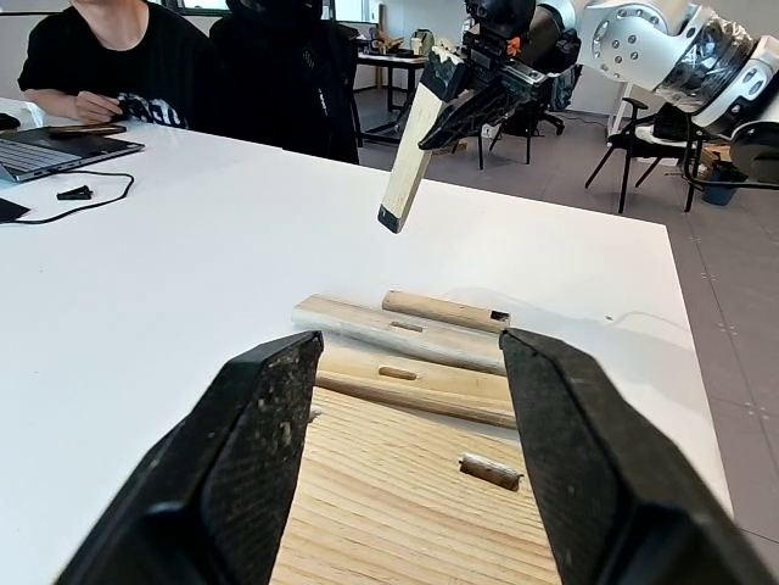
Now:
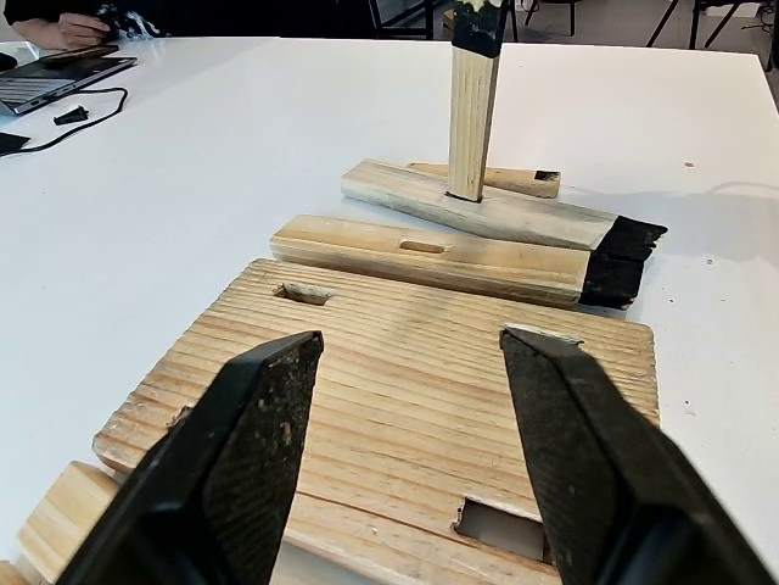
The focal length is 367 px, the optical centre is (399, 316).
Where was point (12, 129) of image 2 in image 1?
[11, 196]
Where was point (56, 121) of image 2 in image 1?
[59, 196]
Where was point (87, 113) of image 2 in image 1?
[91, 194]
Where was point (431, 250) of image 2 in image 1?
[405, 376]
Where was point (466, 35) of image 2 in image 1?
moved
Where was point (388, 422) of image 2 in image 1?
[364, 542]
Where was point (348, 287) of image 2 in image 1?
[334, 406]
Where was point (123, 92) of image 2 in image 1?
[130, 178]
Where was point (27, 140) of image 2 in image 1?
[26, 211]
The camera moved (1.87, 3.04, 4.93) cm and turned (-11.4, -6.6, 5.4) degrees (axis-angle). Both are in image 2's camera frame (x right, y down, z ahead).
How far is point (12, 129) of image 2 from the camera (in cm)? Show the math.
In image 1: (11, 196)
Lens distortion: too large to triangulate
Depth by eye ≈ 50.6 cm
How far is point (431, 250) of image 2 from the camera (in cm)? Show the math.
In image 1: (405, 376)
Lens distortion: small
With the camera's turn undone = (405, 376) rotated by (11.4, 6.6, -5.4) degrees = (449, 300)
Disparity in y = 300 - 250 = 50 px
Pixels from centre = 300 - 316 = -16 px
Depth = (focal length × move down - pixels from centre × move ahead) / disparity = (367 × 3.04 - (-16) × 4.93) / 50 = (1115.68 - (-78.88)) / 50 = 1194.56 / 50 = 23.9 cm
